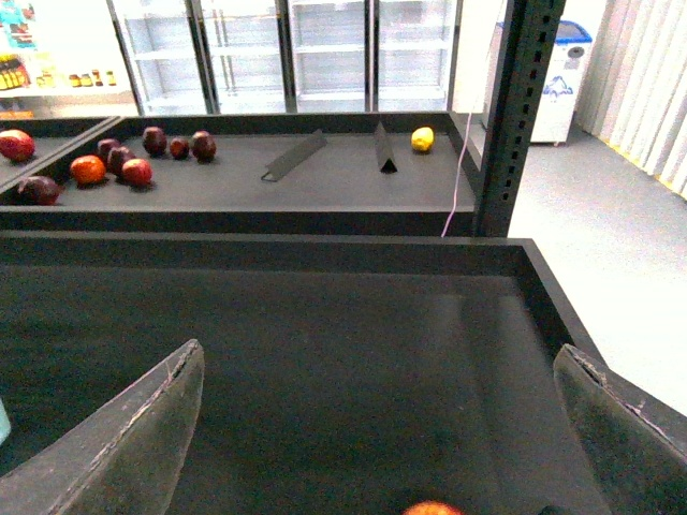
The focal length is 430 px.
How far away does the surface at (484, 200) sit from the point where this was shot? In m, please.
0.788 m
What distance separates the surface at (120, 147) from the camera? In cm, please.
125.6 cm
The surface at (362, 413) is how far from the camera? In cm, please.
56.5 cm
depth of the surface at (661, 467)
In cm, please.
7.0 cm
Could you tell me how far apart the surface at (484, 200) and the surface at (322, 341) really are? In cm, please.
39.5 cm
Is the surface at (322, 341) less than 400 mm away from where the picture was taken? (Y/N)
N
